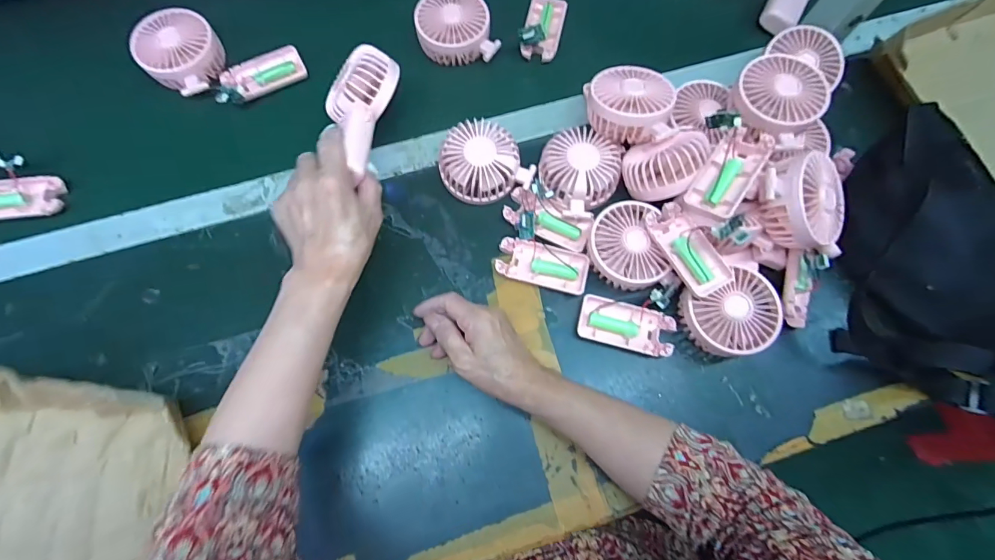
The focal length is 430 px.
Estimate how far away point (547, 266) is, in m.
0.439
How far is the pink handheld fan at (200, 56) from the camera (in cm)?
50.1
